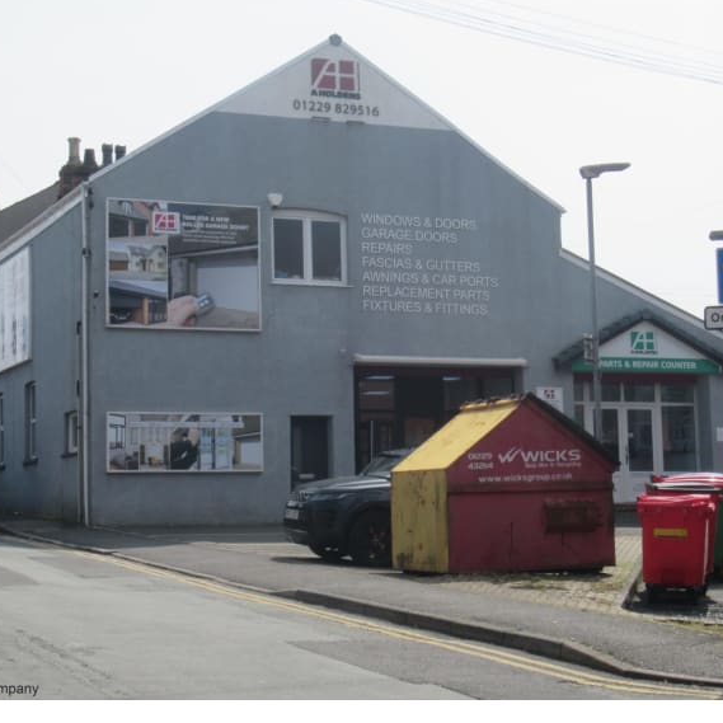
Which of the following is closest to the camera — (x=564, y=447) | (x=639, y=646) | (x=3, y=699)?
(x=3, y=699)

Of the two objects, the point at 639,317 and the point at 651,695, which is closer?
the point at 651,695

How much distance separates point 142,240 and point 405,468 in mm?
12672

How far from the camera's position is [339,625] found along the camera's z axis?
1325 centimetres

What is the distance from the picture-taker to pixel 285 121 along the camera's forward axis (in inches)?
1222

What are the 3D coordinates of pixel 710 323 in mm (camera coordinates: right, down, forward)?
(2946, -321, 12341)

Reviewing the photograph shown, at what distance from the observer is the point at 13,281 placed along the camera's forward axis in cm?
3512

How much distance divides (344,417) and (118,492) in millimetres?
5119

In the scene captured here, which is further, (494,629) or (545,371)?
(545,371)

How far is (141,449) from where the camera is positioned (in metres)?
29.1

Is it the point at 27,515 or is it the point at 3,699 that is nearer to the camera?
the point at 3,699

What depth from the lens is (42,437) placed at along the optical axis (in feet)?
106

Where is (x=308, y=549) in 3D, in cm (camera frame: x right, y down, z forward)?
(-82, 287, 2250)

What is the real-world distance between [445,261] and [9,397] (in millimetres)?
11255

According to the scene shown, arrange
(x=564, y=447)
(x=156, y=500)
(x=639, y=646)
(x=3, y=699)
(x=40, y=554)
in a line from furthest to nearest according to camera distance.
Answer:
1. (x=156, y=500)
2. (x=40, y=554)
3. (x=564, y=447)
4. (x=639, y=646)
5. (x=3, y=699)

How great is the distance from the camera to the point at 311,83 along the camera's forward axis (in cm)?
3130

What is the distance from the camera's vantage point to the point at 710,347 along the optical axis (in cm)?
3462

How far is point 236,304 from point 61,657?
789 inches

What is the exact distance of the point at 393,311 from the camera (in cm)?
3179

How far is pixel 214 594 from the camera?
15.9 meters

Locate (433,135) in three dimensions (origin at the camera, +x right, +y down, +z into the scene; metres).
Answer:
(1.62, -5.05, 32.58)

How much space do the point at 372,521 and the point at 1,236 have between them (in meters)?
31.3

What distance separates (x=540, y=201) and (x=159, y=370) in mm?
10171
